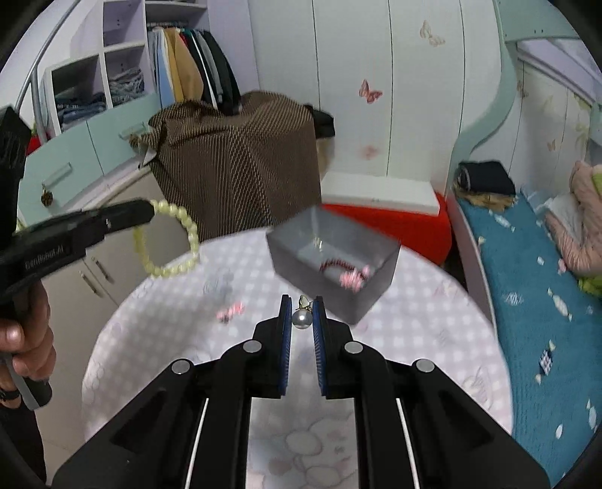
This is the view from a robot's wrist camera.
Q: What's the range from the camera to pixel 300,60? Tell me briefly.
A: Pixel 300,60 sits 96.7 centimetres from the camera.
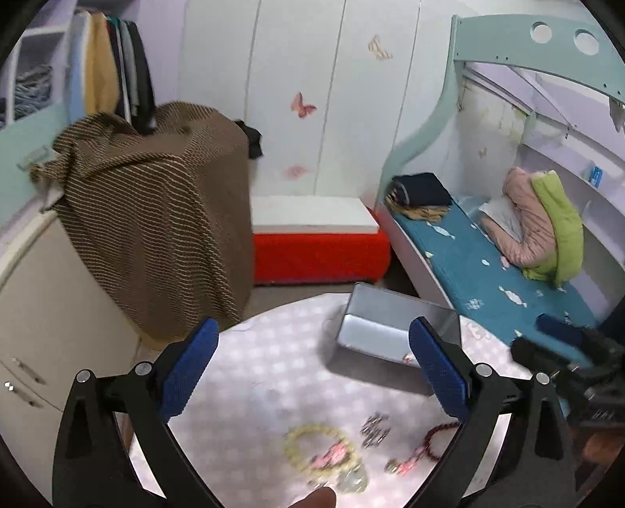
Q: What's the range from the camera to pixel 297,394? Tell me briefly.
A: Pixel 297,394 sits 23.8 centimetres from the camera.
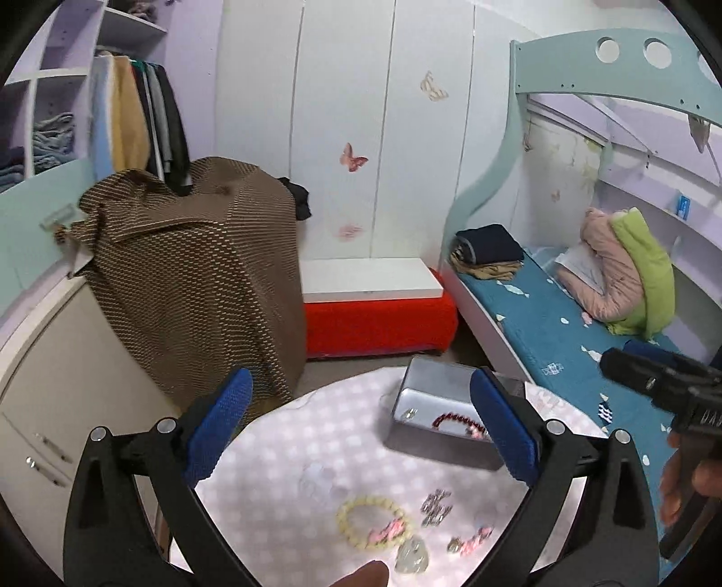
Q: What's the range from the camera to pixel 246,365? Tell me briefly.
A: Pixel 246,365 sits 60.2 centimetres from the camera.
